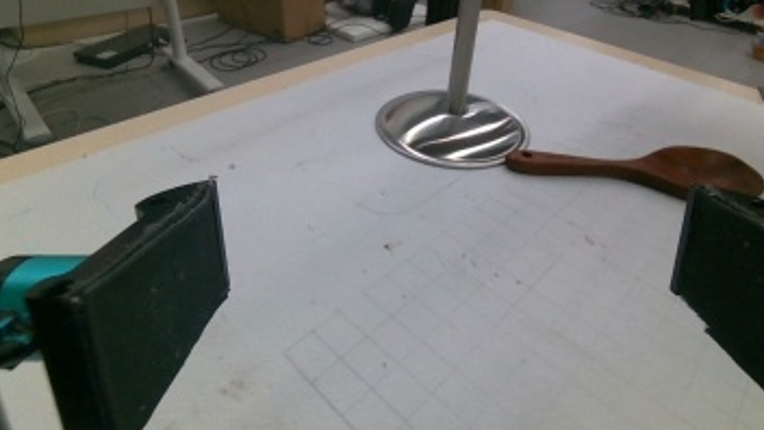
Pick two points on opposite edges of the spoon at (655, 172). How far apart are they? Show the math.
Real size ≈ 21.4 cm
Endpoints: (517, 172), (758, 172)
Size in the image = 758 − 517 = 241 px
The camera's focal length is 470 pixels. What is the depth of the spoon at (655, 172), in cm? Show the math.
Depth = focal length × real size ÷ size in the image = 470 × 21.4 ÷ 241 = 41.7 cm
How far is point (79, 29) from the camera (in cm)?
210.9
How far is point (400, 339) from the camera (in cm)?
26.6
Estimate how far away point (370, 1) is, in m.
2.561
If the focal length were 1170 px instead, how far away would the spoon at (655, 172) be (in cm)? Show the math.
Depth = focal length × real size ÷ size in the image = 1170 × 21.4 ÷ 241 = 103.9 cm
